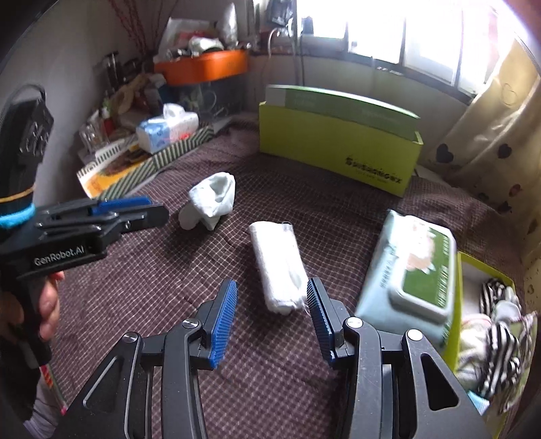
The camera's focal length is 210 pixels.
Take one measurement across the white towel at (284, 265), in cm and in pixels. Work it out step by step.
True size ≈ 4.3 cm
Edge pixels: (259, 271), (302, 261)
Size in the image = sqrt((302 - 259)^2 + (271 - 261)^2) = 44 px
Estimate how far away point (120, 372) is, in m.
0.045
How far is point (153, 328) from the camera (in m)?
0.170
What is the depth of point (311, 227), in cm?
25.3
